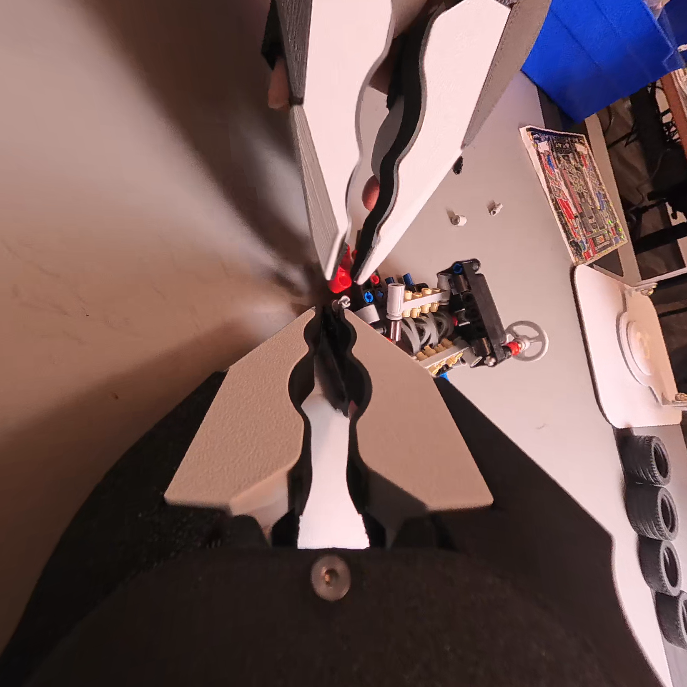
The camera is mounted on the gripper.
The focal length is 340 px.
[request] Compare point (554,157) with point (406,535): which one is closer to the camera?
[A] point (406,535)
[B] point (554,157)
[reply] [A]
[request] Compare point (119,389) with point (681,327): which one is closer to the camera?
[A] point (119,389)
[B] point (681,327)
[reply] [A]
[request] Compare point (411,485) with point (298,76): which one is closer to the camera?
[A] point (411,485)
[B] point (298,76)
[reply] [A]
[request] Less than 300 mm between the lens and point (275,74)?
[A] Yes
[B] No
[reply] [A]
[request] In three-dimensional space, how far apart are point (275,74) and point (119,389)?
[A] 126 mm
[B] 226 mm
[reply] [A]
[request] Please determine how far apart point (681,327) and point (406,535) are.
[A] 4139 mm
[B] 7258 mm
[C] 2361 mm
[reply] [A]
